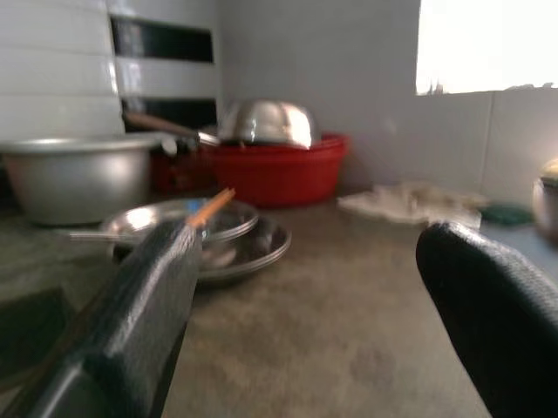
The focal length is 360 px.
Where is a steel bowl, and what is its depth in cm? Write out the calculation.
Position in the image: (255, 122)
Endpoints: (223, 120), (316, 125)
Size in pixels = √((316 - 223)² + (125 - 120)²) = 93 px
Physical size ≈ 16.8 cm
Depth = focal length · physical size / size in pixels = 360 · 16.8 / 93 = 65.0 cm
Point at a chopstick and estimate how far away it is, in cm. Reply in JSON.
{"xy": [218, 200], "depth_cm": 41.6}
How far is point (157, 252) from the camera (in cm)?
7.1
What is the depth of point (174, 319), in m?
0.074
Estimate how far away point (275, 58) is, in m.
0.872
